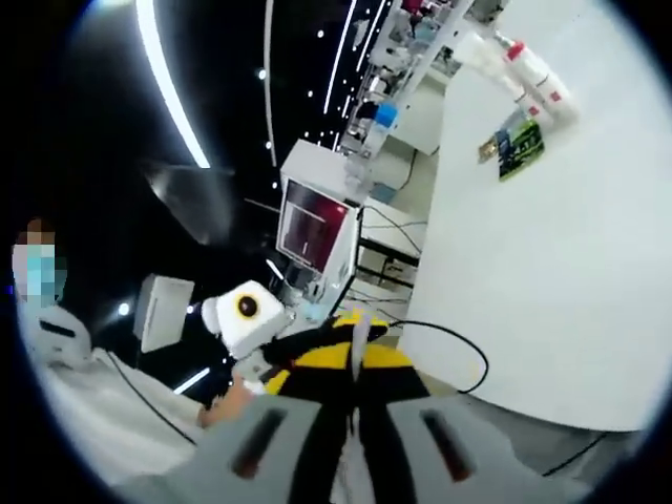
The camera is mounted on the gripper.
range to point (281, 177) = 455 centimetres
farther target (point (448, 364), point (473, 229)) = point (473, 229)
point (306, 186) camera distance = 65 centimetres
depth offset point (349, 176) relative to point (519, 112) = 412 centimetres
point (522, 281) depth = 22 centimetres
